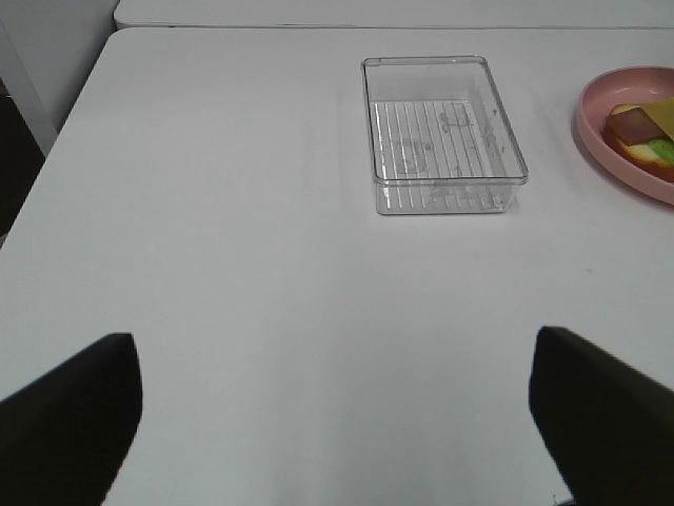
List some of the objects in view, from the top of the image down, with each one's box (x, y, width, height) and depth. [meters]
clear plastic basket: [362, 56, 166, 158], 0.549 m
pink plate: [576, 66, 98, 140], 0.582 m

